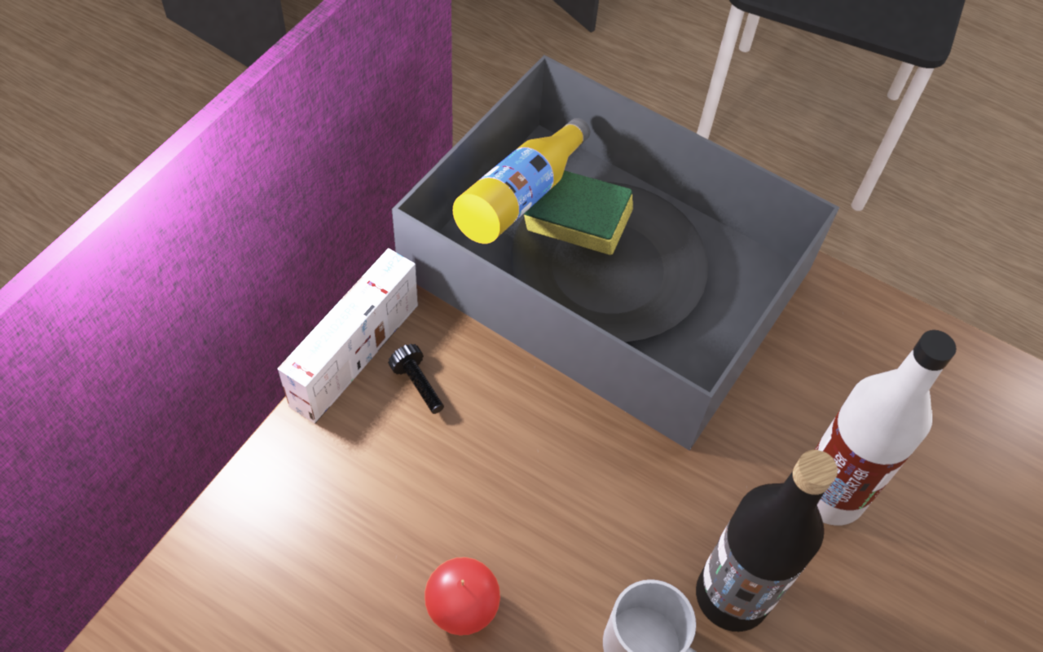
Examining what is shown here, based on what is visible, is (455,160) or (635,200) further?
(635,200)

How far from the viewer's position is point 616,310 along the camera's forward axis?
4.056ft

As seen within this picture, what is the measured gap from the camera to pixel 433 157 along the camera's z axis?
155.2cm

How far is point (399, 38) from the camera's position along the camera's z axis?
1.293 m

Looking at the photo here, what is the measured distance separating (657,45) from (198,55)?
1.123 m

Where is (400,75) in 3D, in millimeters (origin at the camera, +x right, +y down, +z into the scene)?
(-153, -317, 1341)

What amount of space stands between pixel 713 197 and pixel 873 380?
39.8 cm

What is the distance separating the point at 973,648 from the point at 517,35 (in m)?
1.959

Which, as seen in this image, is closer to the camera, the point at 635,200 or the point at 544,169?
the point at 544,169

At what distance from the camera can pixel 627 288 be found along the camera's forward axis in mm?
1255

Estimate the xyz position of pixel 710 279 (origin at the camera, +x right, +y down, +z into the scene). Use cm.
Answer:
(22.7, -5.5, 127.2)

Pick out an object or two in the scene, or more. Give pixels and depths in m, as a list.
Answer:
- plate (626, 279): 1.262 m
- bolt (410, 366): 1.161 m

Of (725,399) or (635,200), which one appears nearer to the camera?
(725,399)

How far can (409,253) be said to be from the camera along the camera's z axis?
1.208 m

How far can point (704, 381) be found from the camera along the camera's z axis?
119.6cm

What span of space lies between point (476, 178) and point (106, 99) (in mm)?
1512

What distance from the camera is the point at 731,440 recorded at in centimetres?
116.0

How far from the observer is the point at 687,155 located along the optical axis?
1.269 m
